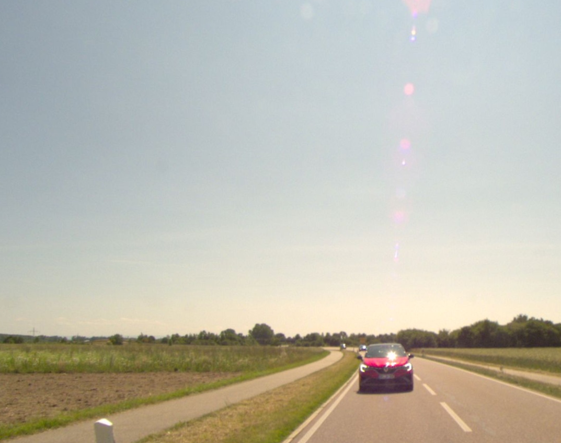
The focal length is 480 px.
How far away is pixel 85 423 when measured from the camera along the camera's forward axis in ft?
41.5

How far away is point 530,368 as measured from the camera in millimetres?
31541

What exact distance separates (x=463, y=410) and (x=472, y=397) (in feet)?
9.20

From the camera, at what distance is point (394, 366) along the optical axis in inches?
624

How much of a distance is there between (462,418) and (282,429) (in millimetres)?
3806

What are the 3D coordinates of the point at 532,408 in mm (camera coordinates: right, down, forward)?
(5905, 4195, 9694)

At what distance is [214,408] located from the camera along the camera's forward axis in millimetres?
14770

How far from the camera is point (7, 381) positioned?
29134 mm

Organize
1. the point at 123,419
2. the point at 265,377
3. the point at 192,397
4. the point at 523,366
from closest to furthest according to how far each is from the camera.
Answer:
the point at 123,419 < the point at 192,397 < the point at 265,377 < the point at 523,366

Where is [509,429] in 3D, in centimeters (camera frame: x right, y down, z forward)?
(417, 366, 755)

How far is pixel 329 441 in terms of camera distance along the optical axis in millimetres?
7797

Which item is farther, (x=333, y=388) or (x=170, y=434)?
(x=333, y=388)

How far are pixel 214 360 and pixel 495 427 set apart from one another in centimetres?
3296

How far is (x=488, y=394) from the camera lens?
41.8 feet

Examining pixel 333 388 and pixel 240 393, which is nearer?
pixel 333 388

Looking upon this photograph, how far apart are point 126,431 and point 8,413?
6.68 metres

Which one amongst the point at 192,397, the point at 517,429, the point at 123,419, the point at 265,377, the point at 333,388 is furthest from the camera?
the point at 265,377

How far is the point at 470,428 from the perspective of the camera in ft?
26.0

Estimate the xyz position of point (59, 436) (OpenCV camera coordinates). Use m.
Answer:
(-4.81, 4.77, 11.10)

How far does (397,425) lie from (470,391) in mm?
6761

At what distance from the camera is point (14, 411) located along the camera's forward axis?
1678 centimetres

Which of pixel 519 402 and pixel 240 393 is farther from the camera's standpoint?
pixel 240 393

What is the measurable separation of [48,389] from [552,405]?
21.5 m
